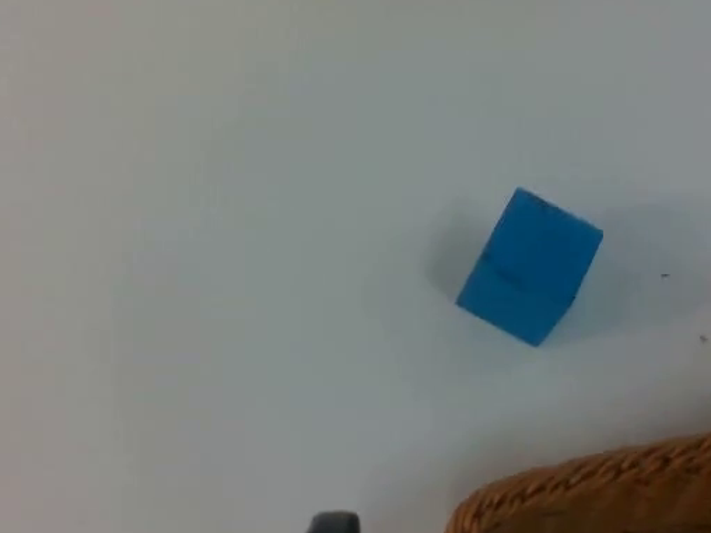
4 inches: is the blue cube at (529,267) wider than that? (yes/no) No.
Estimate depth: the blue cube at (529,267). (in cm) 41.0 centimeters.
